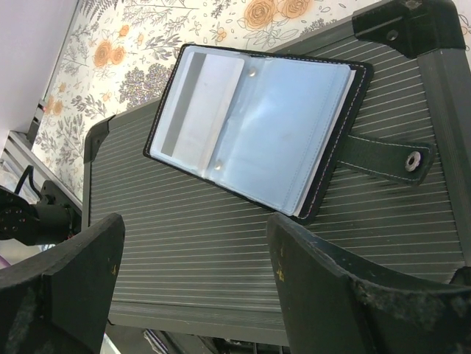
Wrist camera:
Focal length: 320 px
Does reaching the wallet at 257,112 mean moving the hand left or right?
right

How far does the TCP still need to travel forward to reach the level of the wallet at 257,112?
0.095 m forward.

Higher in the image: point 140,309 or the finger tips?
The finger tips.

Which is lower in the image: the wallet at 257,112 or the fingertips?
The fingertips.

